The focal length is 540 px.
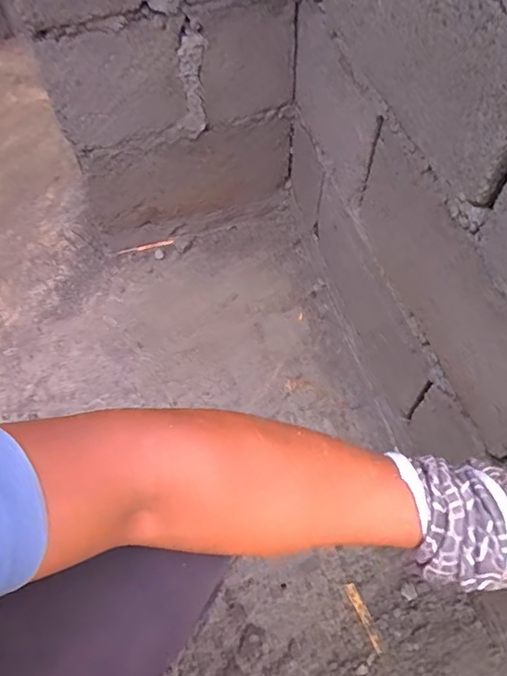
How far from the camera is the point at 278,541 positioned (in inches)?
13.16

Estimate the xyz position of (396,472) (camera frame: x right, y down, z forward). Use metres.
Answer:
(0.098, 0.092, 0.369)

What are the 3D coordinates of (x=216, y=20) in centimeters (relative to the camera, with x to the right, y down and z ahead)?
(-5.8, -50.1, 85.0)

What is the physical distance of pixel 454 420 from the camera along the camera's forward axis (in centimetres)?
70.8

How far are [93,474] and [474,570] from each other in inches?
9.99

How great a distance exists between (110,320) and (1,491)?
80.5 cm

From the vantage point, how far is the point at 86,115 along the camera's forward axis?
2.753ft

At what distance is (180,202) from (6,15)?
0.635 meters

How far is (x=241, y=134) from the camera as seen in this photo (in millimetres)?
1006

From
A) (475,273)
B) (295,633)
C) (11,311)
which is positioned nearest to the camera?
(475,273)

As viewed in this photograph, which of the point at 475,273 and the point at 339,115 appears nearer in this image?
the point at 475,273

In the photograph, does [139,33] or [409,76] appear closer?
[409,76]

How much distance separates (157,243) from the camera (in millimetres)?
1132

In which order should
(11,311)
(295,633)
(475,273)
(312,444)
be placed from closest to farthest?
(312,444) < (475,273) < (295,633) < (11,311)

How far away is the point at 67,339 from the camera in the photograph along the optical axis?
3.344 feet

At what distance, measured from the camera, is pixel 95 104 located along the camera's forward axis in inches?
32.49

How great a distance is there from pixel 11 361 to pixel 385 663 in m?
0.790

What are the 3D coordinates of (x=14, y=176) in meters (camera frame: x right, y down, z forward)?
(-0.537, -0.363, 1.212)

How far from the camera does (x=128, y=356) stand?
1019mm

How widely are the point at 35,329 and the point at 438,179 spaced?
77.7 cm

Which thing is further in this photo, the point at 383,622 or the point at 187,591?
the point at 383,622

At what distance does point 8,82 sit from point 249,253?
2.572ft

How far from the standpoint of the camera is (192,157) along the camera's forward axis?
99.8cm
